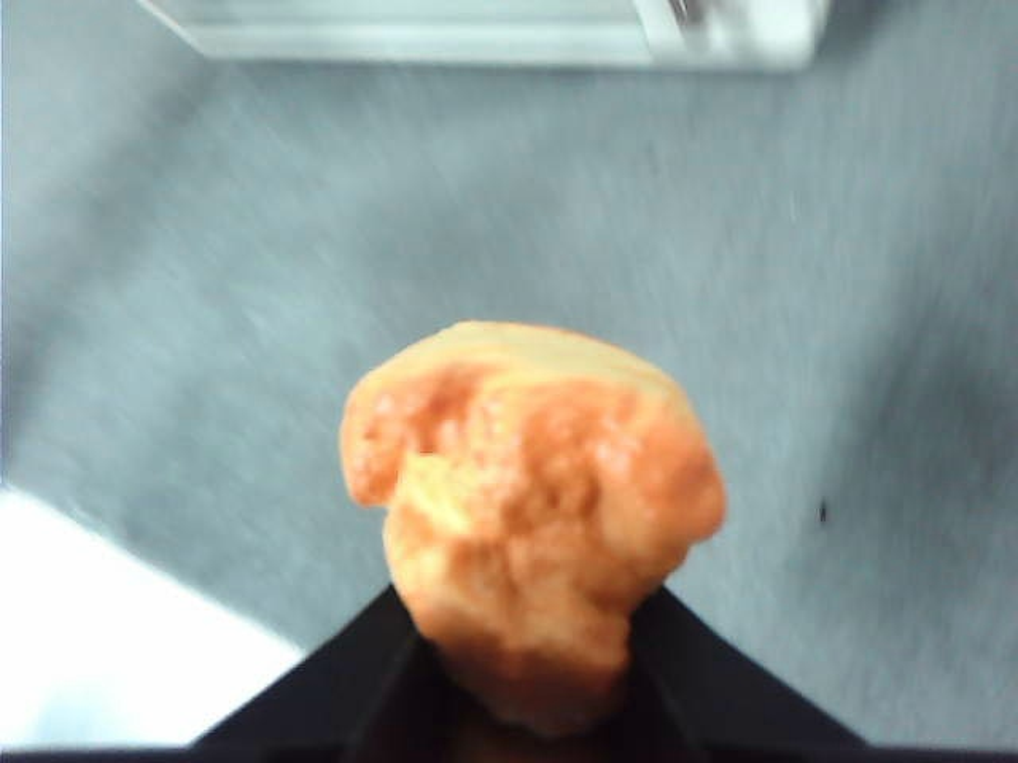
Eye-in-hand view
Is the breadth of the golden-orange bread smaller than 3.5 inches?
yes
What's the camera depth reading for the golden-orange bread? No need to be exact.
3 inches
